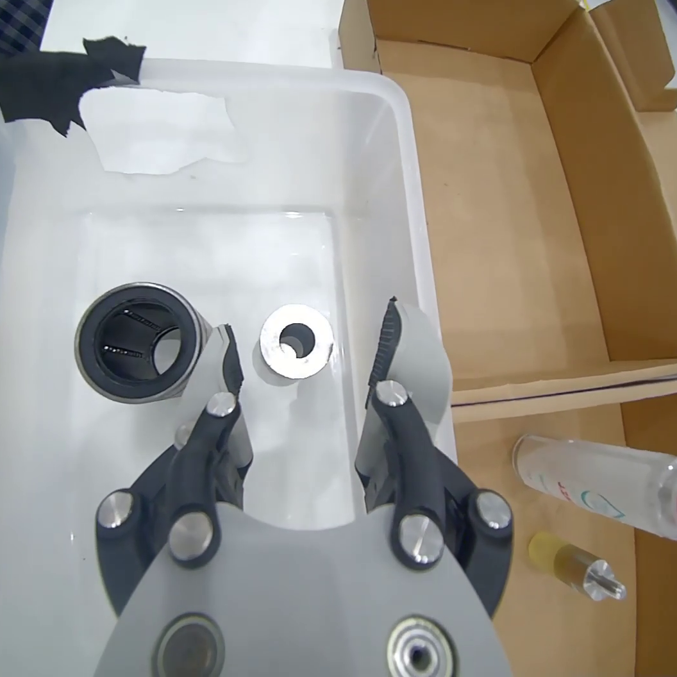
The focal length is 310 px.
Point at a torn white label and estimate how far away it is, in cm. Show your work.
Location: (156, 137)
Opposite edges: (87, 131), (235, 131)
Size in pixels = 235 - 87 = 148 px
Actual size: about 7.0 cm
Distance = focal length * actual size / size in pixels = 310 * 7.0 / 148 = 14.7 cm
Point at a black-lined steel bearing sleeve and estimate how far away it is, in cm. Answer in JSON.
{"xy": [137, 349], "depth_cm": 16.3}
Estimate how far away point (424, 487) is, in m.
0.07
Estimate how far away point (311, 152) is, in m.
0.17
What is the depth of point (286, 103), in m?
0.14
